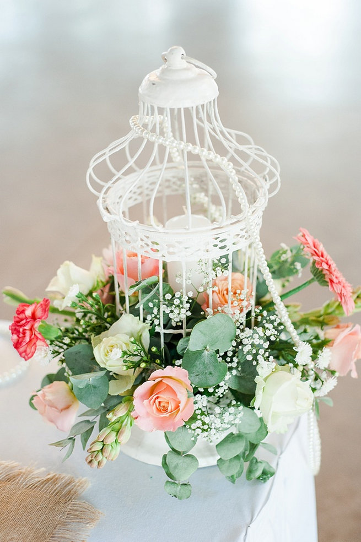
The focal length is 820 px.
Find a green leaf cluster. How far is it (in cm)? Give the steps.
Location: (208, 350)
Opposite edges: (197, 386), (220, 313)
Size in the image = sqrt((220 - 197)**2 + (386 - 313)**2) = 77 px
Real size ~ 6.8 cm
Distance from the camera = focal length * real size / size in the image = 820 * 6.8 / 77 = 72.4 cm
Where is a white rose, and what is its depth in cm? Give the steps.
Location: (115, 348)
Opposite edges: (111, 394), (128, 314)
Size in the image = sqrt((128 - 111)**2 + (394 - 314)**2) = 82 px
Real size ~ 7.5 cm
Distance from the camera = focal length * real size / size in the image = 820 * 7.5 / 82 = 75.0 cm
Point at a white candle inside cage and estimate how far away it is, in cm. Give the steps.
Location: (190, 264)
Opposite edges: (187, 215), (187, 292)
Size in the image = 292 - 215 = 77 px
Real size ~ 7.5 cm
Distance from the camera = focal length * real size / size in the image = 820 * 7.5 / 77 = 79.9 cm
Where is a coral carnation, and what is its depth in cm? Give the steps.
Location: (328, 269)
Opposite edges: (300, 228), (353, 309)
Size in the image = sqrt((353 - 300)**2 + (309 - 228)**2) = 97 px
Real size ~ 9.2 cm
Distance from the camera = focal length * real size / size in the image = 820 * 9.2 / 97 = 77.8 cm
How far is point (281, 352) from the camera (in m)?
0.789
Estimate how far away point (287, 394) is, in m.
0.723
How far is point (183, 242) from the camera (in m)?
0.735
